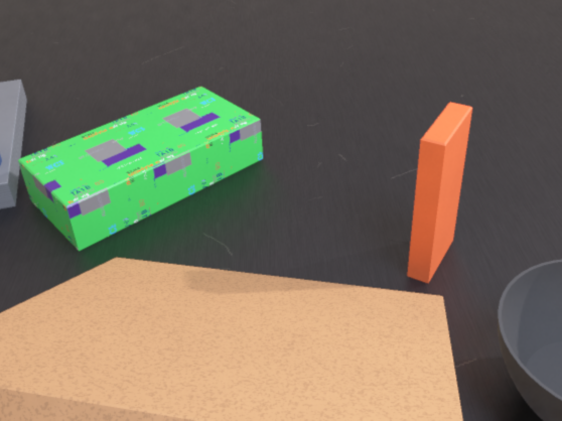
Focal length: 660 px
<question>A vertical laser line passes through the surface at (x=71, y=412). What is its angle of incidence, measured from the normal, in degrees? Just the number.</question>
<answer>61</answer>
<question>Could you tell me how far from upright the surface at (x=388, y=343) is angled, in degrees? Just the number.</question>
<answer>61</answer>
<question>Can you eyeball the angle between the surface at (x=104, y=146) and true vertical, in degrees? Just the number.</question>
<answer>90</answer>
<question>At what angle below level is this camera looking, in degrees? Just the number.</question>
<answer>38</answer>
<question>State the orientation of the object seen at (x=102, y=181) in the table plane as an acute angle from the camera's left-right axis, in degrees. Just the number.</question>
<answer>41</answer>
